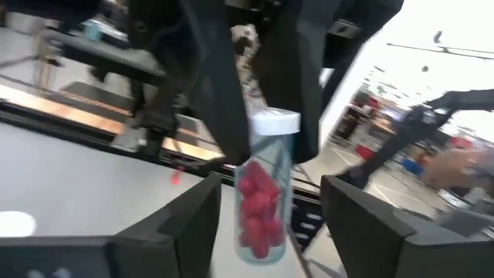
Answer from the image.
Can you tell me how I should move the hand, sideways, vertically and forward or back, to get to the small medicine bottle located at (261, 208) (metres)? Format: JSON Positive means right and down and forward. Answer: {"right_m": -0.005, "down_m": 0.008, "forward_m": -0.007}
